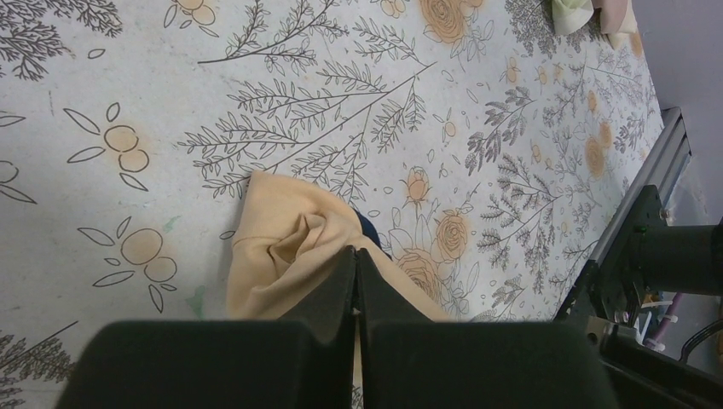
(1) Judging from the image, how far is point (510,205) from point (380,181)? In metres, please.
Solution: Close to 0.115 metres.
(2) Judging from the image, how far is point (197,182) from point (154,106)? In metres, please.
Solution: Close to 0.030 metres.
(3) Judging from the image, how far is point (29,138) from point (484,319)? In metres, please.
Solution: Close to 0.229 metres.
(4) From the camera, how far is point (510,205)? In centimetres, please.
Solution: Somewhere near 25.3 centimetres.
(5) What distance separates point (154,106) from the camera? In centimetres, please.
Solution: About 12.8 centimetres.
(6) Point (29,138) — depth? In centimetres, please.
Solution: About 10.7 centimetres.
